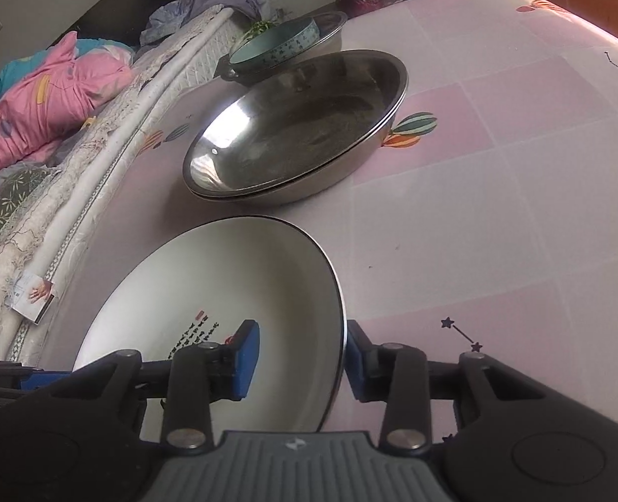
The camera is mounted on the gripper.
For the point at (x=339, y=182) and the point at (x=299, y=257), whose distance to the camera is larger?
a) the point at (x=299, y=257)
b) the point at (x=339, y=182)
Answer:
b) the point at (x=339, y=182)
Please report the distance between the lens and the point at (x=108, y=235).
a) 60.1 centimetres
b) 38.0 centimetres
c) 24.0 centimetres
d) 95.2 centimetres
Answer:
b) 38.0 centimetres
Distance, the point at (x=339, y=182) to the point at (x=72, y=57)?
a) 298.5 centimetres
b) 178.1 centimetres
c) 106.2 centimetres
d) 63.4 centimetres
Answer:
c) 106.2 centimetres
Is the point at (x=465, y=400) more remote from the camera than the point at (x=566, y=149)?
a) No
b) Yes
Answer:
a) No
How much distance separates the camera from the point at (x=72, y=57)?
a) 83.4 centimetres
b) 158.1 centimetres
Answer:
a) 83.4 centimetres
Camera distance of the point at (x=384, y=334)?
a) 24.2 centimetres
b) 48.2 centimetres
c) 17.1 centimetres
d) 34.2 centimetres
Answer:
c) 17.1 centimetres
